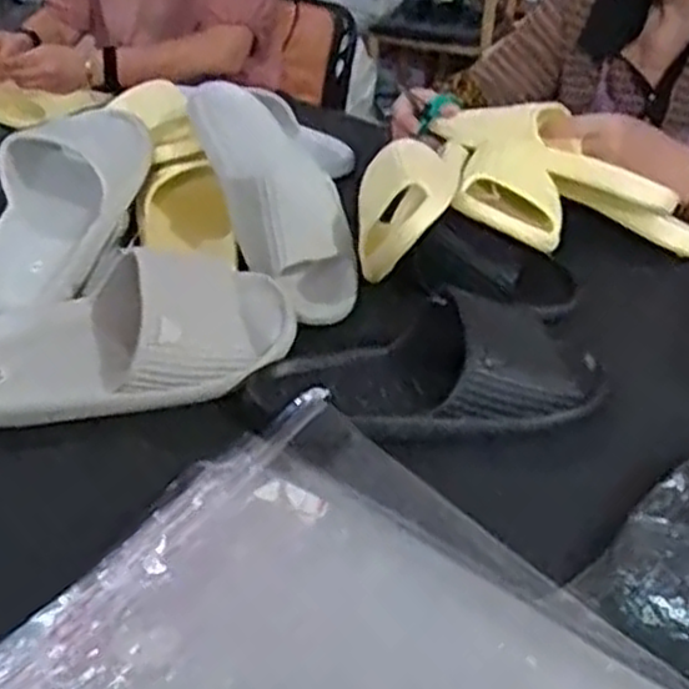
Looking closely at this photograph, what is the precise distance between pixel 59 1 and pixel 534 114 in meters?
1.153

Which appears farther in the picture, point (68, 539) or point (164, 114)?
point (164, 114)

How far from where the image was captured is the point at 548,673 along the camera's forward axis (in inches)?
18.30

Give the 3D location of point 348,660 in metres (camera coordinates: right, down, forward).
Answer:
(0.002, 0.158, 0.462)

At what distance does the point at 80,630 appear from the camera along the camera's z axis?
0.464 m

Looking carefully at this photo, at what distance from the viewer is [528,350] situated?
67.8cm

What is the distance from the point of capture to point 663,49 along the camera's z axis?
3.683 feet

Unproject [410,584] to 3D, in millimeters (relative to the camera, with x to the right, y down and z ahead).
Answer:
(34, 126, 485)

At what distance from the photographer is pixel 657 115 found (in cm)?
116.4

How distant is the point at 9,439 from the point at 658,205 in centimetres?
59.2

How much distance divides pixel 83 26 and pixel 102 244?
3.777ft

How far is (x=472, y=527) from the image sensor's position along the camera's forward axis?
1.672ft

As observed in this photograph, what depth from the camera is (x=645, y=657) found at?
0.473m

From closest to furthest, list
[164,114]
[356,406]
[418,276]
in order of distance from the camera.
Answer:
[356,406], [418,276], [164,114]

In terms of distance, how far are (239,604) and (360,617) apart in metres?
0.064

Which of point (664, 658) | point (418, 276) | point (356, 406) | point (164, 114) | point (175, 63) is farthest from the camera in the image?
point (175, 63)

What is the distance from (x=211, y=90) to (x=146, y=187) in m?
0.121

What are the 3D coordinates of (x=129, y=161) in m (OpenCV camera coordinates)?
(-0.188, -0.159, 0.773)

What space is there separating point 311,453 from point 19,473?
0.257 metres

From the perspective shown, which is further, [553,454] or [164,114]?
[164,114]

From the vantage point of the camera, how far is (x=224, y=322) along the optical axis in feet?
2.224

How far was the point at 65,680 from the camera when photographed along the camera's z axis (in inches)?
17.47

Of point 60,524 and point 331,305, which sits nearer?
point 60,524
